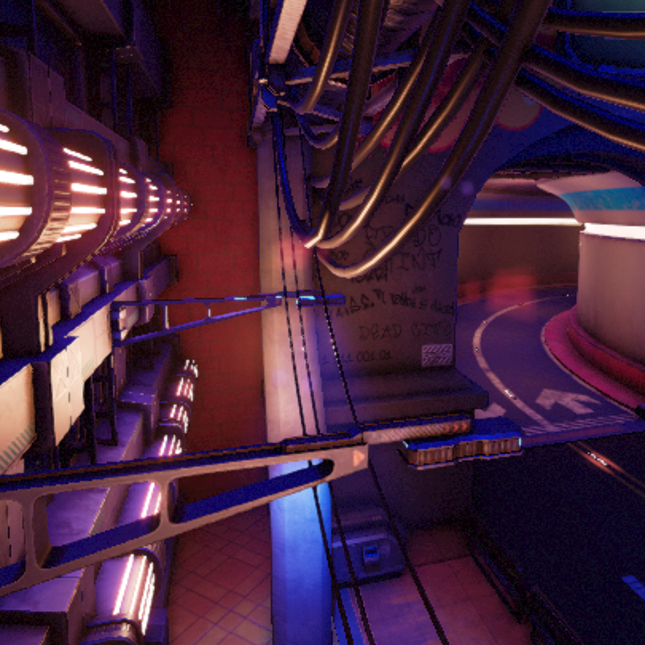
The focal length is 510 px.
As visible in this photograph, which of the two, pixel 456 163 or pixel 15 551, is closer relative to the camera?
pixel 456 163

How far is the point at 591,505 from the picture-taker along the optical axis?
1577 cm

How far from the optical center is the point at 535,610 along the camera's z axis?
12017 millimetres

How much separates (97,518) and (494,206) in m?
54.3

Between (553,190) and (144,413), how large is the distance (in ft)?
99.7

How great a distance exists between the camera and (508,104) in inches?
518

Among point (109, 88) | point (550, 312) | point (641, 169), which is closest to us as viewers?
point (109, 88)

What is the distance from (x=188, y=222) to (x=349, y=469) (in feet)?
41.9

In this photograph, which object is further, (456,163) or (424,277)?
(424,277)

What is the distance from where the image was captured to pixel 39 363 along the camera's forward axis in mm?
4567

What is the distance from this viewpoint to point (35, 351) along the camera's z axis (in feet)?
15.7

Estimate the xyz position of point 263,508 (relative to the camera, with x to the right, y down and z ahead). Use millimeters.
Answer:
(-1632, 5516, 16425)

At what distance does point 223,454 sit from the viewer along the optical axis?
286 centimetres

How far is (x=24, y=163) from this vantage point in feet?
9.46

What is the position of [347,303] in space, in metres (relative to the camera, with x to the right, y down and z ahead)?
(0.75, -0.56, 13.63)

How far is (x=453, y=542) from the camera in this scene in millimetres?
14270

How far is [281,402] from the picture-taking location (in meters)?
10.7

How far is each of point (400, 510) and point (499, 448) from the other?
12627 mm

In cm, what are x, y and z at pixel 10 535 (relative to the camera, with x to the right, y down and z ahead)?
(-279, 190, 531)

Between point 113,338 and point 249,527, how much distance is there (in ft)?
32.6

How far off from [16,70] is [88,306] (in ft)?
11.3

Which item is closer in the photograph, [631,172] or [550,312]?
[631,172]

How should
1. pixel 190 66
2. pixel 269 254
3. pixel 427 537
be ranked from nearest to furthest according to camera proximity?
pixel 269 254, pixel 190 66, pixel 427 537
